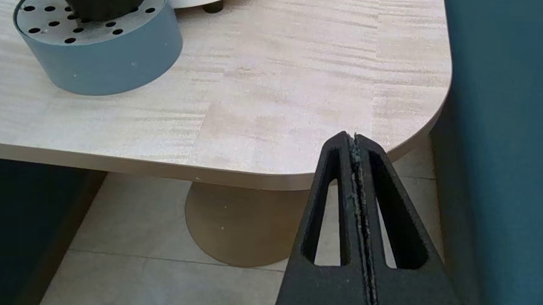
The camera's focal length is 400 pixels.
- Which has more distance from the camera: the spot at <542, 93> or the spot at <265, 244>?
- The spot at <265, 244>
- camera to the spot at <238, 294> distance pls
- 94.7 centimeters
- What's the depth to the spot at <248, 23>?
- 40.0 centimeters
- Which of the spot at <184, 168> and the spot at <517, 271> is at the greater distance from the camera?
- The spot at <517, 271>
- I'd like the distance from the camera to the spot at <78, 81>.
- 33.4 centimeters
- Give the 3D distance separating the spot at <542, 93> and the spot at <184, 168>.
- 74.8 centimeters
